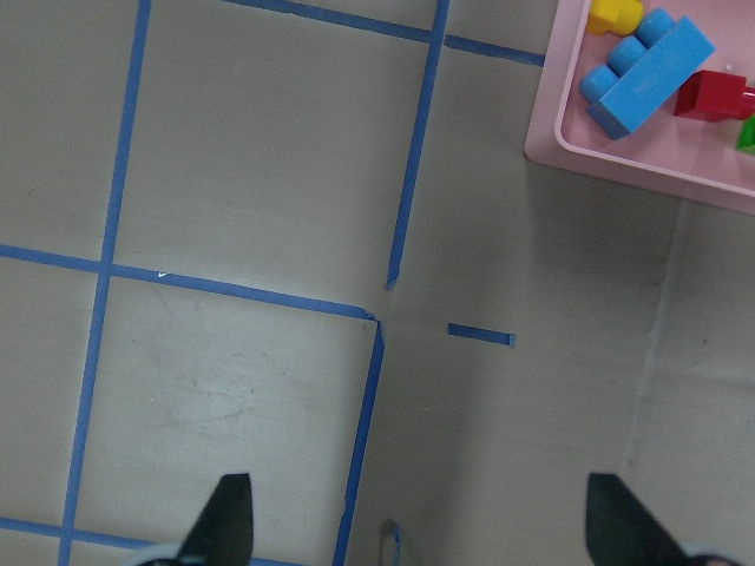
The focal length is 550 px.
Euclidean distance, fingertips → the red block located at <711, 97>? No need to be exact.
43 centimetres
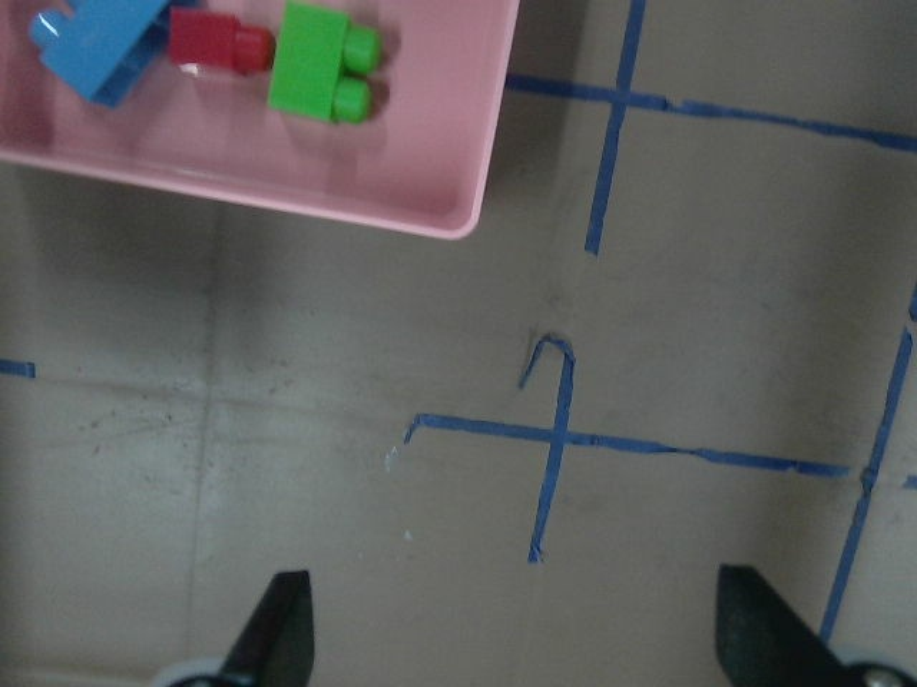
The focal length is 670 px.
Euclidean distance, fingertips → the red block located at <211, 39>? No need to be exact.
37 centimetres
